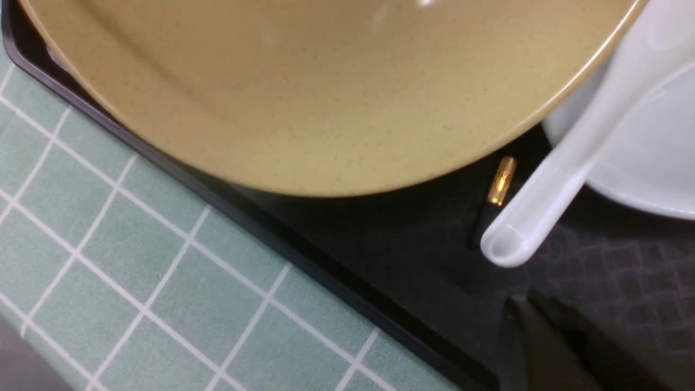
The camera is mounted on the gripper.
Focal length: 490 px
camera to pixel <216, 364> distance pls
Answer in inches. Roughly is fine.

The depth is 9 in.

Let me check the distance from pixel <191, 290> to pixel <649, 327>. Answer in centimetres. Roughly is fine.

I'd say 19 cm.

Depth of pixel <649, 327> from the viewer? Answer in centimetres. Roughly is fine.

19 cm.

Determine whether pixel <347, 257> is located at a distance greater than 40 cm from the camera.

No.

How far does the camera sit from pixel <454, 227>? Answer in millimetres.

Depth: 209 mm.

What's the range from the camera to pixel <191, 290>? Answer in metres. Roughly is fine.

Approximately 0.23 m.

